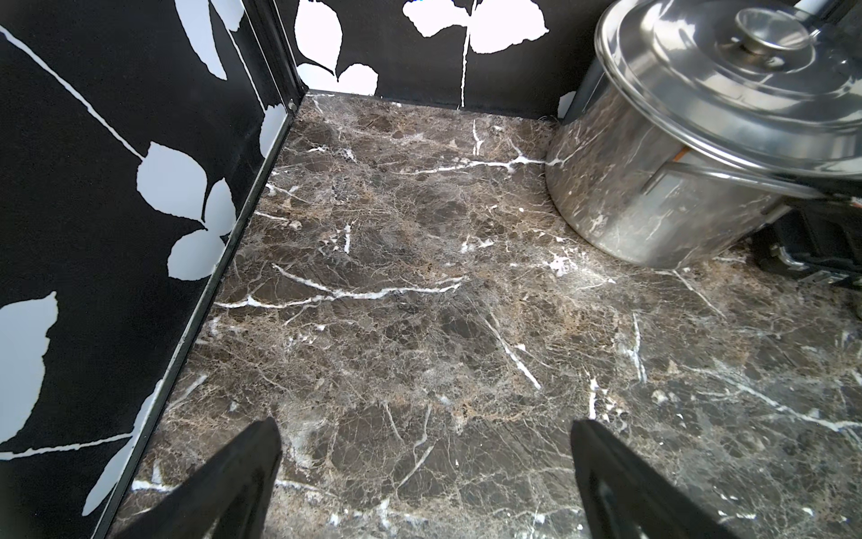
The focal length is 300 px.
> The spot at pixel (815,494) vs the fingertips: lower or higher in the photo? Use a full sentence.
The spot at pixel (815,494) is lower in the photo.
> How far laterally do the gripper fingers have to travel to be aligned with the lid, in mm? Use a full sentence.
The left/right gap between the gripper fingers and the lid measures 259 mm to the right.
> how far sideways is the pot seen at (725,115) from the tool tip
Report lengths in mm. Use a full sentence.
The lateral offset of the pot from the gripper fingertips is 238 mm to the right.
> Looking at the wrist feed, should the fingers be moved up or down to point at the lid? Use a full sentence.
From the wrist cam's viewpoint, getting the tool on the lid means going up.
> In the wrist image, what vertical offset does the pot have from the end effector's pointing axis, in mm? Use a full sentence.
In the wrist view, the vertical jog that puts the tool tip in line with the pot is 77 mm up.
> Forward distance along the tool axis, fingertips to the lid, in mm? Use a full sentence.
In the pointing direction, the distance still to close between the jaws and the lid is 217 mm.
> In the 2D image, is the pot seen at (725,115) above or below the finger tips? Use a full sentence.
The pot seen at (725,115) appears above the finger tips in the 2D image.
